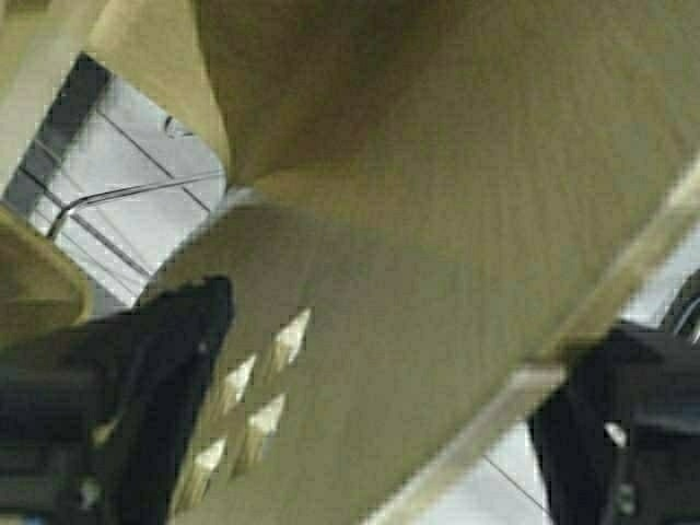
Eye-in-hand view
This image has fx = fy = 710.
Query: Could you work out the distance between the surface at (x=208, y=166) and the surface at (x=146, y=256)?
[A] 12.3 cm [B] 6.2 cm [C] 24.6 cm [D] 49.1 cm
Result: C
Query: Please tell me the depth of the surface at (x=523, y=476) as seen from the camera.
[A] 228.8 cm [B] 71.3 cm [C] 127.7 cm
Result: C
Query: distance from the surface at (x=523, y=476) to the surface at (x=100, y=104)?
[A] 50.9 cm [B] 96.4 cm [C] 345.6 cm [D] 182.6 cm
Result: B
